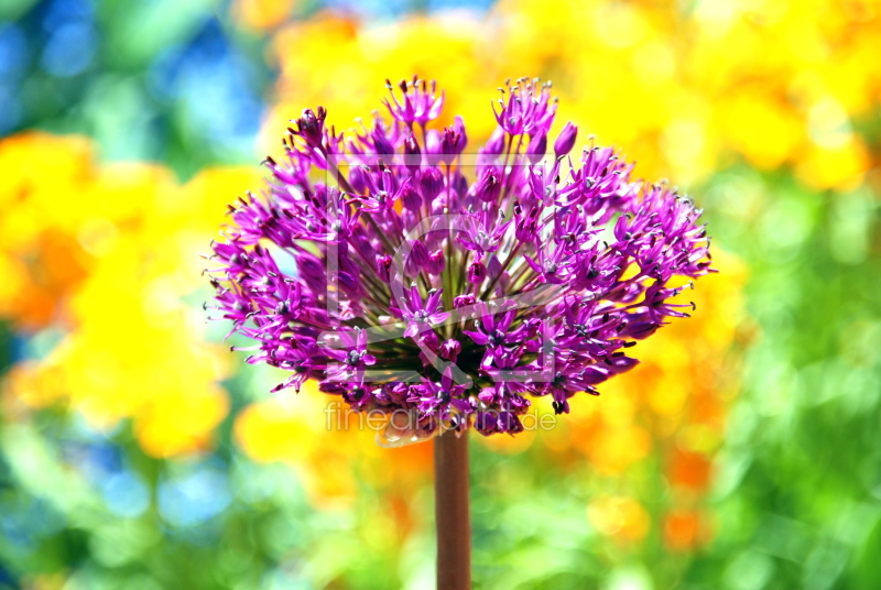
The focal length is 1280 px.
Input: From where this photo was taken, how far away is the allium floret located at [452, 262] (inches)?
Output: Depth: 9.5 in.
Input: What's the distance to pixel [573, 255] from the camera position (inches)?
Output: Around 8.8 in.
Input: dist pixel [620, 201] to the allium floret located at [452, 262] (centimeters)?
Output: It's about 3.4 cm.
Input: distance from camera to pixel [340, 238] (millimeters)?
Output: Roughly 227 mm from the viewpoint.
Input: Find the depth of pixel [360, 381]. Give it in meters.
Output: It's about 0.220 m away.
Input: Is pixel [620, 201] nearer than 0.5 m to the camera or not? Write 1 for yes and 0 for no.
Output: 1
